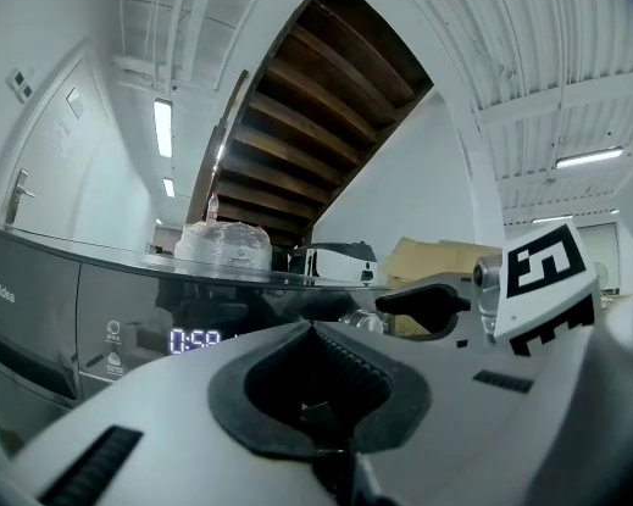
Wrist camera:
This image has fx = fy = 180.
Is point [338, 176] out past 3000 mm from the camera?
No.

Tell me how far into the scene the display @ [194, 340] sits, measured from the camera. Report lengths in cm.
It's 12.0 cm away.

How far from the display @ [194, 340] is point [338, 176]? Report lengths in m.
About 1.924 m.

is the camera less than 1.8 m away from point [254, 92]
Yes.

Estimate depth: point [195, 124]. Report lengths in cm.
I'd estimate 175.7 cm.

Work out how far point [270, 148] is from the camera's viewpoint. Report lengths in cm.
131.4 cm or so.

